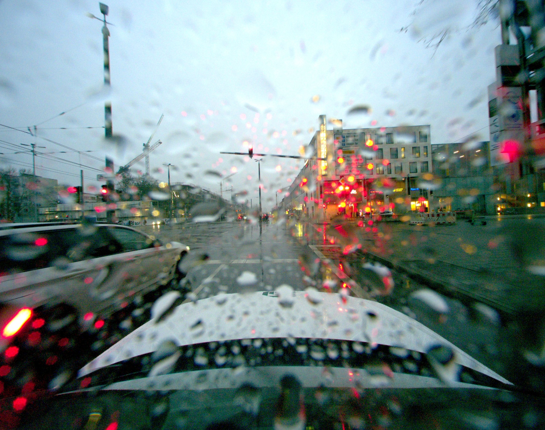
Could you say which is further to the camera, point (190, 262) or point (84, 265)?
point (190, 262)

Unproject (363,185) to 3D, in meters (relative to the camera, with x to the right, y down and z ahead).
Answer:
(20.31, -6.58, 47.63)

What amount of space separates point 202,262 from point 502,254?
29.7 ft

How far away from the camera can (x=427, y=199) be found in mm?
18215

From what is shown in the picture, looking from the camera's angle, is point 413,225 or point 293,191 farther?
point 293,191

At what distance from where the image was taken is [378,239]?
10.9 m

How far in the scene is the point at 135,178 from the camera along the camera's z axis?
13863 millimetres

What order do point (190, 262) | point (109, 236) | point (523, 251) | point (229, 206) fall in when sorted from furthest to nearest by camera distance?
1. point (229, 206)
2. point (523, 251)
3. point (190, 262)
4. point (109, 236)

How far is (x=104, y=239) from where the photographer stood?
2945 mm

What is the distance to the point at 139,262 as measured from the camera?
11.0ft

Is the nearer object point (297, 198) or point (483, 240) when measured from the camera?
point (483, 240)

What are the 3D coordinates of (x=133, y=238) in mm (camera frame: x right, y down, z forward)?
(-2531, 431, 3604)

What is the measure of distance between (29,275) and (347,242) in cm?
1049

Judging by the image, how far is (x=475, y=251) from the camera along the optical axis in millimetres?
6503

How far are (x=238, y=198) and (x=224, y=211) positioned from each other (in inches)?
158

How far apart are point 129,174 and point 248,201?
29409mm

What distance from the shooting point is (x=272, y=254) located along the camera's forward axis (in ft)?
25.9

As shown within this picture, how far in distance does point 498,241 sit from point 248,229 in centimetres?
3764

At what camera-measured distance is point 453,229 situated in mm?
17404

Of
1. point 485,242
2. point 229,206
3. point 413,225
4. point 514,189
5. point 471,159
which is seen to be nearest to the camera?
point 485,242

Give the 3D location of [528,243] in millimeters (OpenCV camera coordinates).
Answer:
(9073, 1061, 7332)

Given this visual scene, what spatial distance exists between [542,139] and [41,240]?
705 inches

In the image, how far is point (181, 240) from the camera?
16.0 feet
